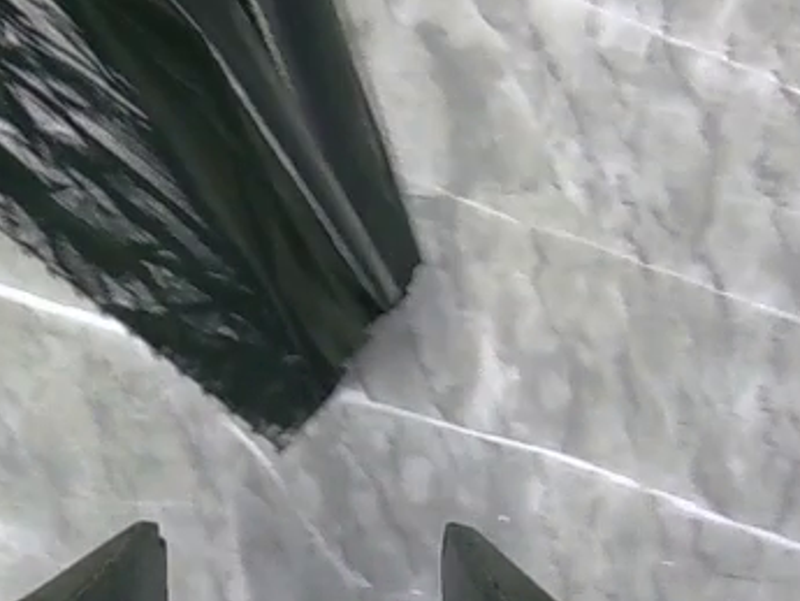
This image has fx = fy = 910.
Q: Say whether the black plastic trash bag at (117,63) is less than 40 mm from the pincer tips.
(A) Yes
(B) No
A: B
